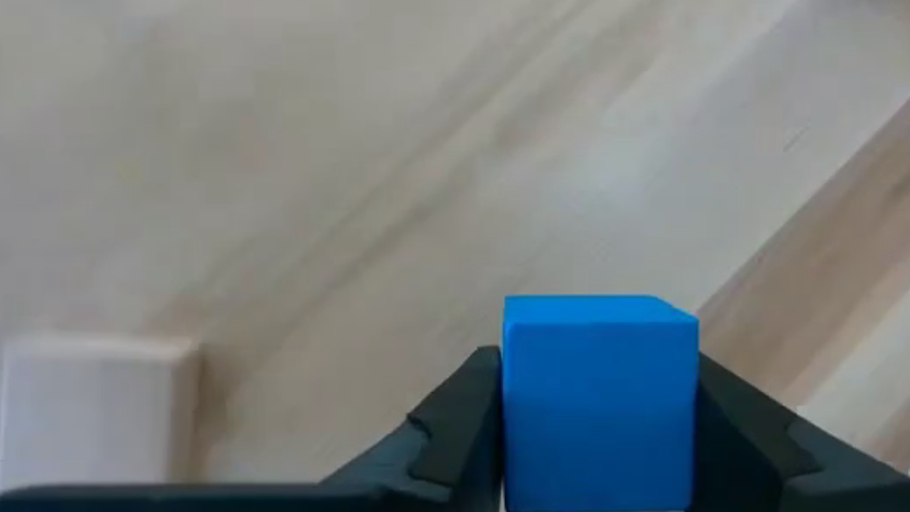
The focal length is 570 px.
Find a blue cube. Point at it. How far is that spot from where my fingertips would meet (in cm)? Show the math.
Where the fingertips would meet: pixel (588, 377), depth ≈ 11.0 cm
Blue cube: pixel (599, 350), depth ≈ 8.5 cm
Forward = object depth - fingertip depth = 8.5 - 11.0 = -2.5 cm
Right of the fingertips ≈ -0.1 cm
Down from the fingertips ≈ -0.8 cm
Straight-line distance = sqrt(forward^2 + right^2 + down^2) = sqrt((-2.5)^2 + (-0.1)^2 + (-0.8)^2) = 2.6 cm
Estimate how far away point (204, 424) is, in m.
0.123
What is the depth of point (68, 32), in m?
0.113
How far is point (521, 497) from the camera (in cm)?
8.5
